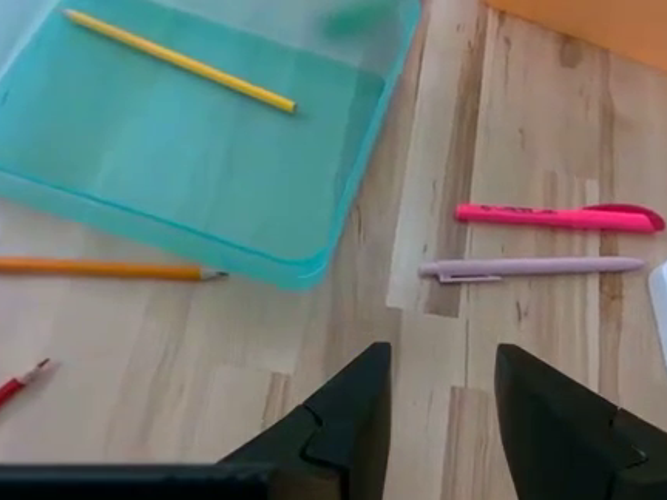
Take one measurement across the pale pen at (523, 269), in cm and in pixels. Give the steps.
Physical size ≈ 14.4 cm
Edges: (419, 272), (642, 266)
Size in pixels = √((642 - 419)² + (272 - 266)²) = 223 px
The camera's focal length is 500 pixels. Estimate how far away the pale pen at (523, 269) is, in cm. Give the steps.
Depth = focal length × physical size / size in pixels = 500 × 14.4 / 223 = 32.3 cm
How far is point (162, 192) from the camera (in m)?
0.302
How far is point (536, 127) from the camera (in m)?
0.350
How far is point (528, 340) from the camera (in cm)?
30.0
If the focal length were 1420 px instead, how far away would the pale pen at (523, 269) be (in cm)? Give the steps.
Depth = focal length × physical size / size in pixels = 1420 × 14.4 / 223 = 91.7 cm
